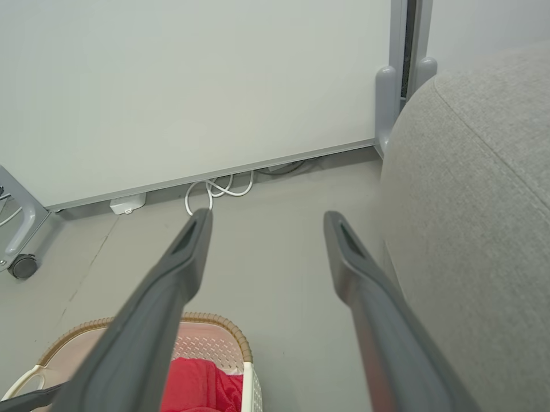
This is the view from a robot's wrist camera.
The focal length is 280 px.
The distance of the seat @ (507, 201) from the white partition @ (134, 86) is about 24.9 in.
For the seat @ (507, 201) versus the white partition @ (134, 86), the deeper object is the white partition.
From the lens, the point at (267, 54) is about 21.1 in away.
